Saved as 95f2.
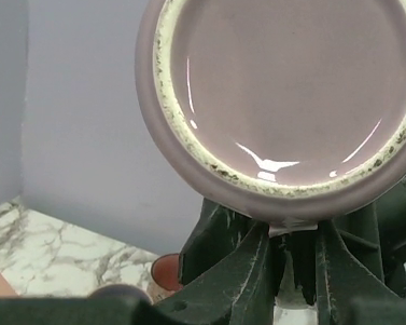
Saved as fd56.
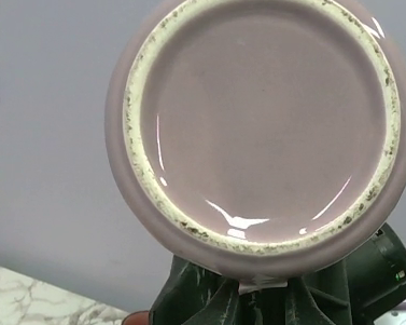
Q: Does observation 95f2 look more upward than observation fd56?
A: no
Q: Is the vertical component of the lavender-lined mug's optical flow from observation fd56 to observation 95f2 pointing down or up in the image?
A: up
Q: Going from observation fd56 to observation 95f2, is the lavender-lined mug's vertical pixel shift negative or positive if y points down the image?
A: negative
